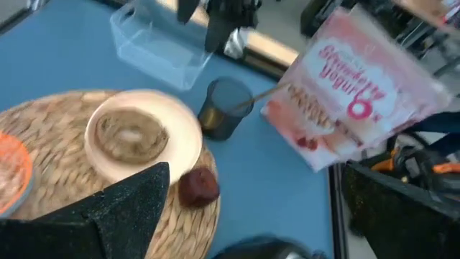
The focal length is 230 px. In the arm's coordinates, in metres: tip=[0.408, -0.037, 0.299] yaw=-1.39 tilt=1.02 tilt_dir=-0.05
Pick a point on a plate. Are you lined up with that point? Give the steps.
Plate: pixel (151, 101)
Going straight down, the gripper lands at: (164, 253)
Gap right in the picture ≈ -0.071 m
Gap up in the picture ≈ 0.248 m
Picture right, in the arm's axes = (cos(yaw), sin(yaw)) = (cos(-1.39), sin(-1.39)) = (0.180, -0.984)
Picture up, in the arm's axes = (-sin(yaw), cos(yaw)) = (0.984, 0.180)
Move = gap right · picture right + gap up · picture up = -0.071 · (0.180, -0.984) + 0.248 · (0.984, 0.180) = (0.231, 0.115) m
Goal = tip + move = (0.408, -0.037) + (0.231, 0.115) = (0.639, 0.078) m
Length of the move = √(0.231² + 0.115²) = 0.258 m
Lined up (within 0.02 m)? 0.258 ≥ 0.02, so no
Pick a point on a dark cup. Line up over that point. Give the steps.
Dark cup: pixel (221, 115)
Going straight down, the gripper lands at: (164, 253)
Gap right in the picture ≈ 0.049 m
Gap up in the picture ≈ 0.206 m
Picture right, in the arm's axes = (cos(yaw), sin(yaw)) = (cos(-1.39), sin(-1.39)) = (0.180, -0.984)
Picture up, in the arm's axes = (-sin(yaw), cos(yaw)) = (0.984, 0.180)
Move = gap right · picture right + gap up · picture up = 0.049 · (0.180, -0.984) + 0.206 · (0.984, 0.180) = (0.212, -0.011) m
Goal = tip + move = (0.408, -0.037) + (0.212, -0.011) = (0.620, -0.048) m
Length of the move = √(0.212² + (-0.011)²) = 0.212 m
Already lined up (within 0.02 m)? 0.212 ≥ 0.02, so no
